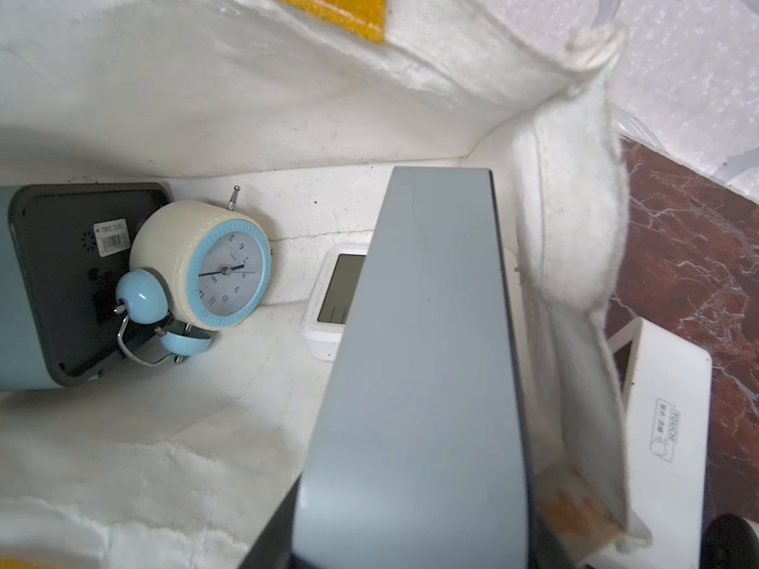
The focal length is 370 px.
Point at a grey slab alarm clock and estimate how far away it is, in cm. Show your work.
Position in the image: (52, 264)
Endpoints: (86, 184), (99, 375)
Size in the image = √((99 − 86)² + (375 − 184)²) = 191 px
Real size ≈ 10.6 cm
Depth = focal length × real size ÷ size in the image = 370 × 10.6 ÷ 191 = 20.5 cm
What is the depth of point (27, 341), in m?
0.18
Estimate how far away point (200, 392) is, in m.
0.25
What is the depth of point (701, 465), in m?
0.20
